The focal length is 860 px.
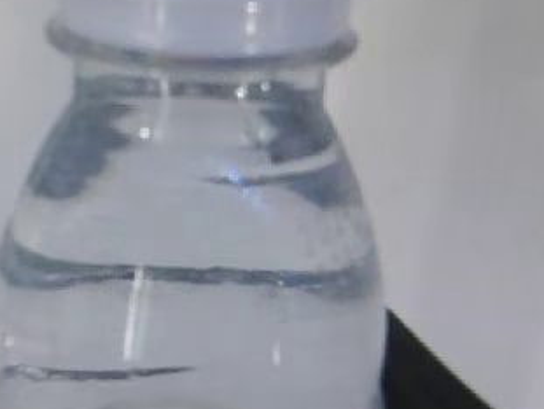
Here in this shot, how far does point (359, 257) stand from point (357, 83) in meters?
0.048

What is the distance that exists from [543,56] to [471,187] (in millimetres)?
38

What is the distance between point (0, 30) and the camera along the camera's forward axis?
0.725 feet

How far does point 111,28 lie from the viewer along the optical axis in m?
0.219

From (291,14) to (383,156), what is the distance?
0.151 ft

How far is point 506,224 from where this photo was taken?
0.241 metres

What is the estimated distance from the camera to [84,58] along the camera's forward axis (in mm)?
223

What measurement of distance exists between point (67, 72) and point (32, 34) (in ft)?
0.045

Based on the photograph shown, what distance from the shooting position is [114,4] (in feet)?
0.713

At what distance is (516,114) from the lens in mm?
232

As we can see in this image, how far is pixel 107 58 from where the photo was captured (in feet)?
0.727

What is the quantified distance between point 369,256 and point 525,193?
44mm

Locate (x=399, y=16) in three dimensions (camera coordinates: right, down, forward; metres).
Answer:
(0.033, -0.049, 0.223)

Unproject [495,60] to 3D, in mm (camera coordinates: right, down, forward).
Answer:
(57, -38, 228)

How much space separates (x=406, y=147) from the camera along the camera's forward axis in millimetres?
234

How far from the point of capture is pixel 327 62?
0.739ft

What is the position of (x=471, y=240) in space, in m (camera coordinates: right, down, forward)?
(0.054, 0.009, 0.242)
